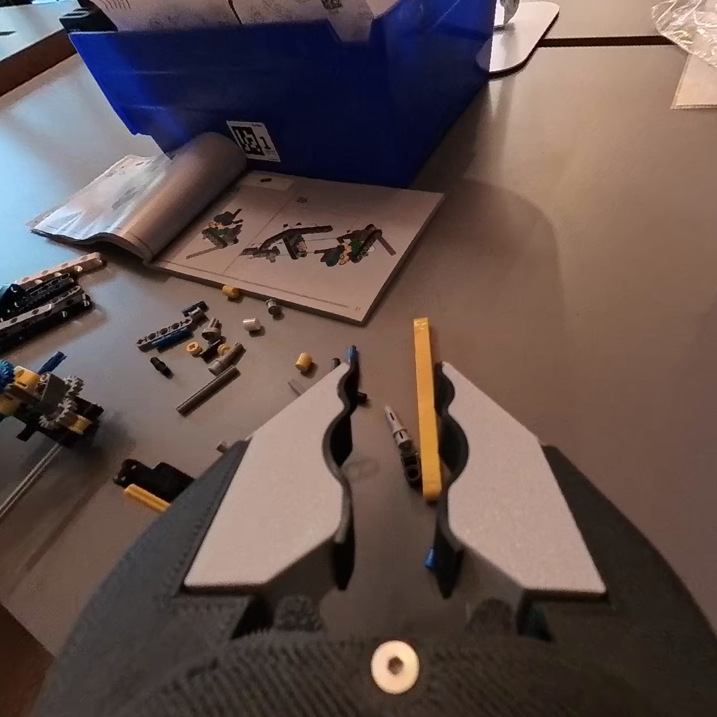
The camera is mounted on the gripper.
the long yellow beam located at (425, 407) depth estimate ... 18 cm.
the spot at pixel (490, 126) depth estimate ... 33 cm.
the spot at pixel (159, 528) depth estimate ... 7 cm.
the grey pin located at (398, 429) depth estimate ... 18 cm.
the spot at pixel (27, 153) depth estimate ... 54 cm.
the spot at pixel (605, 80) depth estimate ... 33 cm.
